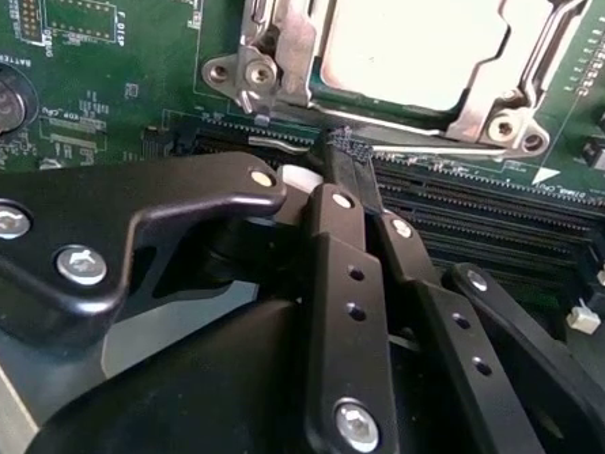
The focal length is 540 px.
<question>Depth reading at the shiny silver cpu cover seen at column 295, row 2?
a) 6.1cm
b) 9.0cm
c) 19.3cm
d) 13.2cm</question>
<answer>d)</answer>
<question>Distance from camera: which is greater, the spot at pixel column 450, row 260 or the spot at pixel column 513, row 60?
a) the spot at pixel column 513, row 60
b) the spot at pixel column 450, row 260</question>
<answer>b)</answer>
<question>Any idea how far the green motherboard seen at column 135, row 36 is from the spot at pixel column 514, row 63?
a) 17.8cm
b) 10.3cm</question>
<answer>b)</answer>
